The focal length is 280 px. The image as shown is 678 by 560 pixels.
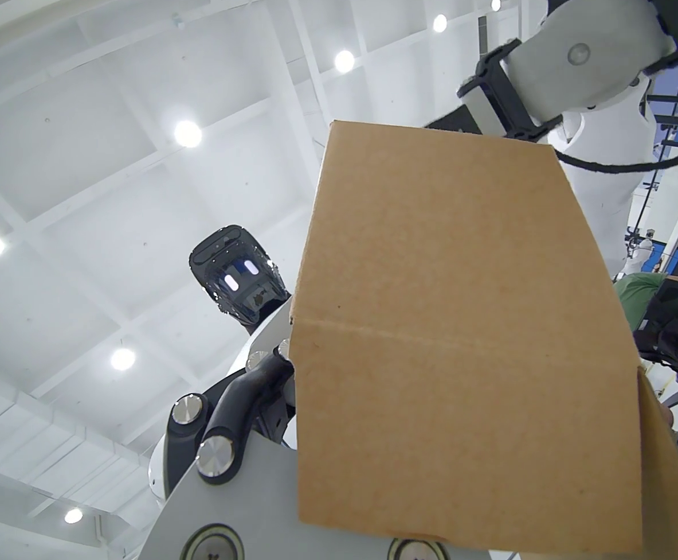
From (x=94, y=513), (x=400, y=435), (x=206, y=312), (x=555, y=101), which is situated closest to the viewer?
(x=400, y=435)

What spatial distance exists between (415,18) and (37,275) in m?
6.237

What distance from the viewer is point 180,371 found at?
4313 mm

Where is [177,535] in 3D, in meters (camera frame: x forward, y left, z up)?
(0.050, 0.031, -0.049)

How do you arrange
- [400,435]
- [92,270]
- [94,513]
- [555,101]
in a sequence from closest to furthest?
[400,435]
[555,101]
[92,270]
[94,513]

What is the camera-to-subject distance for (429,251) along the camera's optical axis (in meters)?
0.062

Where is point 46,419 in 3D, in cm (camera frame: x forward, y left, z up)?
(348.5, 411.0, -198.4)

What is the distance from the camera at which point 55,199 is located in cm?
283.8

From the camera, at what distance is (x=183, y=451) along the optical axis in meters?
0.068

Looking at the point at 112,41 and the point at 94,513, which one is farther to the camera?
the point at 94,513

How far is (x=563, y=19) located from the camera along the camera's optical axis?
10.3cm

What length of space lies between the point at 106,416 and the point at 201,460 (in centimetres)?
580.9

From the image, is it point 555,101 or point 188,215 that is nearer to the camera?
point 555,101

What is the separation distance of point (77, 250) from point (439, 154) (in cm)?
448.9

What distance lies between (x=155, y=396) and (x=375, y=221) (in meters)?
5.554

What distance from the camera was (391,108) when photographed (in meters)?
4.137

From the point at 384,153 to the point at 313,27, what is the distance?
457.9 cm

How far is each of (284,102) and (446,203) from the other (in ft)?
13.460

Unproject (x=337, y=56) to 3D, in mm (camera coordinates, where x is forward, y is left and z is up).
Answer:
(3543, 47, 3090)

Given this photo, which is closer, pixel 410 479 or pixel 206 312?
pixel 410 479

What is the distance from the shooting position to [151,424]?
447.3 centimetres

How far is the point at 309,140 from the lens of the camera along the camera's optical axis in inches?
140.84

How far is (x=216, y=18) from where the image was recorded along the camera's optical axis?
113.00 inches
